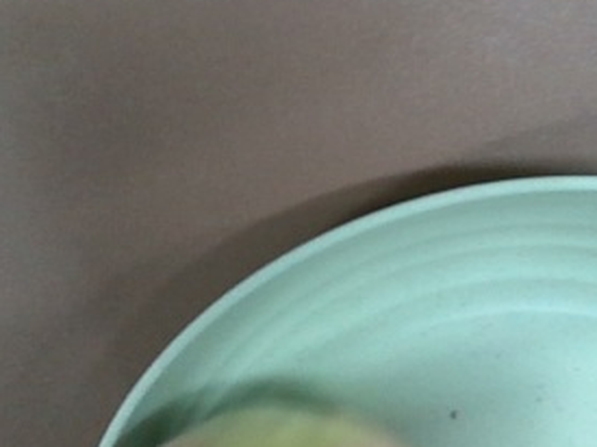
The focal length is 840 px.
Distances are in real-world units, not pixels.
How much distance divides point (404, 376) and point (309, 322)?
0.091 ft

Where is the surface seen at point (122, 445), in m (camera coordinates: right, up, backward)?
(-0.039, -0.050, -0.184)

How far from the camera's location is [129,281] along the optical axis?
196mm

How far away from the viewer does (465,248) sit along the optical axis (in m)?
0.180

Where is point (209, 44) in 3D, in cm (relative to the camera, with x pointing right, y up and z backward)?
(-1.8, 3.7, -18.0)

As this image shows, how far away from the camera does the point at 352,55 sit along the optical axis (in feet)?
0.589

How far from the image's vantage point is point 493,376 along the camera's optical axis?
195 millimetres

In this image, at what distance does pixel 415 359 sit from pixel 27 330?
0.093 meters

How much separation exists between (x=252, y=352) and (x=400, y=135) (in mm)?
58

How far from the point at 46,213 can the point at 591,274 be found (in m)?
0.123

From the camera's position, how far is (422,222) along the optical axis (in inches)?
6.72

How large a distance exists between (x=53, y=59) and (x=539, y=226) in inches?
4.25

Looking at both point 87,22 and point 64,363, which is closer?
point 87,22

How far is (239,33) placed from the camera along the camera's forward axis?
0.588 feet

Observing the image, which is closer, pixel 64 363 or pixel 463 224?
pixel 463 224

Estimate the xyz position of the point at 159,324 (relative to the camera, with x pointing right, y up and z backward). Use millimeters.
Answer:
(-33, -24, -200)

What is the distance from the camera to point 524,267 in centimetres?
18.4

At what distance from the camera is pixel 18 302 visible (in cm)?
19.9

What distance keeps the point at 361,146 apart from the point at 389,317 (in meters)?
0.039

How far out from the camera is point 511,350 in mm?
193
